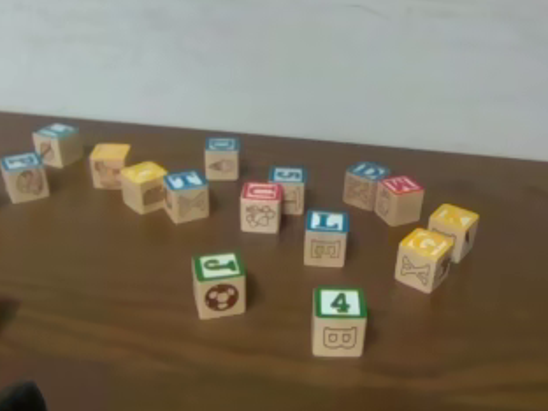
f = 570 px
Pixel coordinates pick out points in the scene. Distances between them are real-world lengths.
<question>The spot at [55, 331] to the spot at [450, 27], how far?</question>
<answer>approximately 44 cm</answer>
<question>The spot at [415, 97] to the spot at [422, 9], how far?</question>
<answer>approximately 9 cm</answer>
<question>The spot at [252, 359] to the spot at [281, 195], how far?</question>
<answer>approximately 16 cm</answer>
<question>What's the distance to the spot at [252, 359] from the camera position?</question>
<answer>approximately 34 cm</answer>
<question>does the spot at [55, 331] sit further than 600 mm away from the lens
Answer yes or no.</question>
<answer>no</answer>
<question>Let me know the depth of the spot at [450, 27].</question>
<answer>approximately 55 cm</answer>
